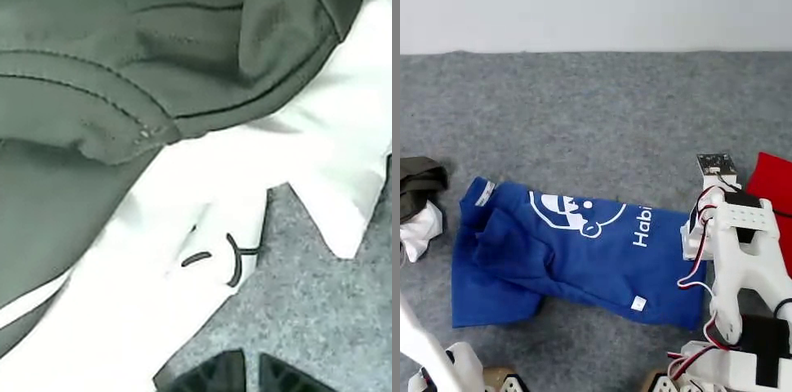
depth reading for the white shirt @ (227, 242) (cm) = 20.6
depth of the olive shirt @ (37, 78) (cm) = 18.1
point (391, 363) camera depth (cm) = 20.5
depth at point (139, 240) (cm) = 19.8
distance the olive shirt @ (37, 78) to the white shirt @ (227, 242) (cm) = 7.1
Euclidean point (56, 90)–point (182, 223) (cm) = 5.1
